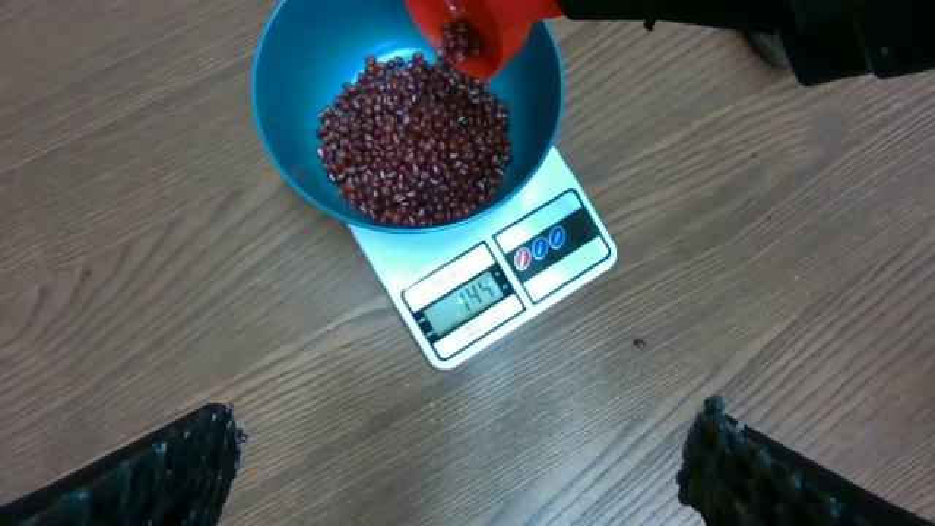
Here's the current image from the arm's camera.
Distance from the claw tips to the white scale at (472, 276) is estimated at 9 inches.
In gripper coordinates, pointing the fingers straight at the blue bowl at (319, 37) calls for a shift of 4 inches left and 3 inches up.
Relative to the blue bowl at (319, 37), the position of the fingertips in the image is lower.
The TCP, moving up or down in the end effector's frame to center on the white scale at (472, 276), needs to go 3 inches down.
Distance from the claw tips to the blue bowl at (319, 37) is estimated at 11 inches.
